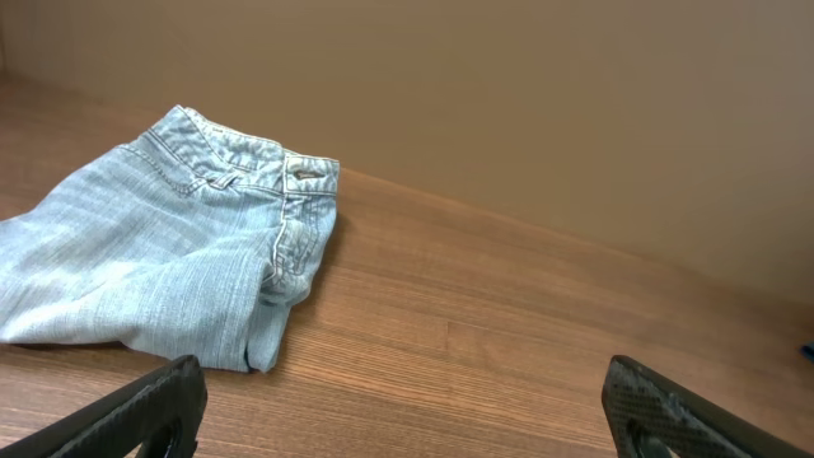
the fabric @ x=125, y=266 ahead of fingertips along the tool axis - 7.0 in
the fabric @ x=125, y=266 lateral position vs fingertips - 7.9 in left
